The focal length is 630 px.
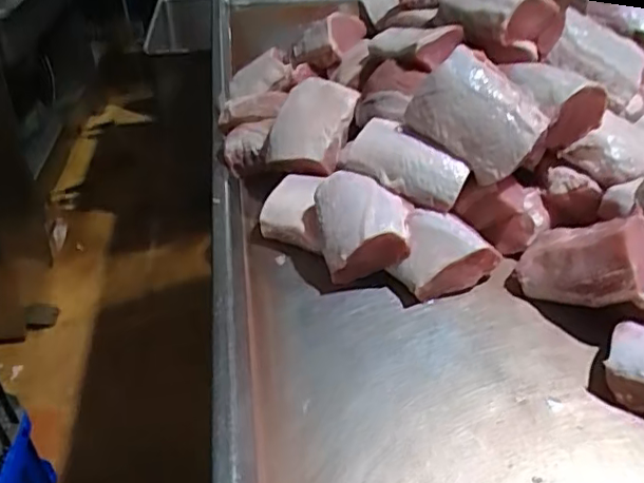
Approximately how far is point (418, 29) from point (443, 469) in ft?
2.244

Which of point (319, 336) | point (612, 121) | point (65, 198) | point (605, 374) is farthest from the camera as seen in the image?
point (65, 198)

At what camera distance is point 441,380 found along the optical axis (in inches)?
28.03

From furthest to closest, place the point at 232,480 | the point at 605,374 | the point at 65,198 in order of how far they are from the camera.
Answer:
1. the point at 65,198
2. the point at 605,374
3. the point at 232,480

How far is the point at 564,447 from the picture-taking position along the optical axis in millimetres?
644

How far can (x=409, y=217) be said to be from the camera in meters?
0.828

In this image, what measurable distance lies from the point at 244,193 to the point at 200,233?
113.2 centimetres

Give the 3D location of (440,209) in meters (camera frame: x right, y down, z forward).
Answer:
(0.155, -0.042, 0.823)

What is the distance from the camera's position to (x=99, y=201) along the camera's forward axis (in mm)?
2136

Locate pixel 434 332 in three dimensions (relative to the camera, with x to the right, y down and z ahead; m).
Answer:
(0.138, 0.112, 0.774)

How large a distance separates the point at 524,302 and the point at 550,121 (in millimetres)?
239

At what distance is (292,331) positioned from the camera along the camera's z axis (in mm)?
783

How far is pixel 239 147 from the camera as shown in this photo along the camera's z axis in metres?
1.020

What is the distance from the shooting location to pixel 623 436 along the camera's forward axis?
2.133 ft

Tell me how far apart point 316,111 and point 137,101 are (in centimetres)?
175.3

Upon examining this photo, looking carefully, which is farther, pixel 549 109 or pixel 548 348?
pixel 549 109

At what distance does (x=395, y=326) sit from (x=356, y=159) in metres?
0.240

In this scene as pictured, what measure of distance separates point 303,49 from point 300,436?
2.340 ft

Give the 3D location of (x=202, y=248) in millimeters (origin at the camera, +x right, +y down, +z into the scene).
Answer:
(-401, 23, 2115)

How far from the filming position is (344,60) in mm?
1057

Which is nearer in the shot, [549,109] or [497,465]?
[497,465]

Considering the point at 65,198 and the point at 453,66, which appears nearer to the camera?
the point at 453,66

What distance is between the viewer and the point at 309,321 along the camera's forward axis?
2.617 feet
